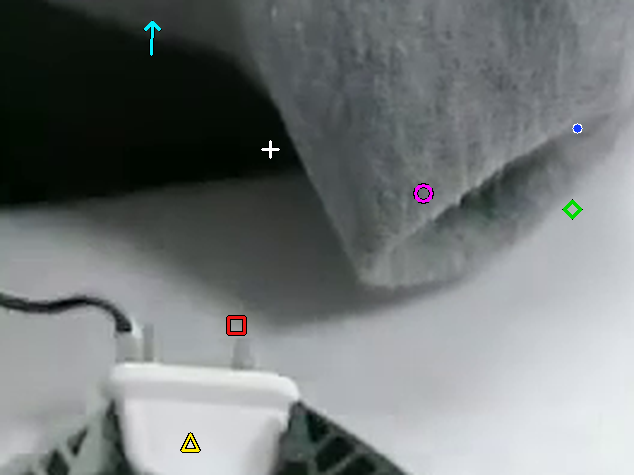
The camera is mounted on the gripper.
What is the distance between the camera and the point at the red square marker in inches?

It's about 15.6 inches away.

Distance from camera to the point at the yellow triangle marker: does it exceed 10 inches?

No.

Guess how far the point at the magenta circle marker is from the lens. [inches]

It's about 14.7 inches away.

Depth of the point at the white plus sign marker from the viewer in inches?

About 18.6 inches.

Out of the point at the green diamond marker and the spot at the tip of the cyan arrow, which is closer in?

I'd say the spot at the tip of the cyan arrow.

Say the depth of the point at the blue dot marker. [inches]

Its depth is about 15.8 inches.

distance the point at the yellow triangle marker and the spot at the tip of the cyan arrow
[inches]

They're about 11.0 inches apart.

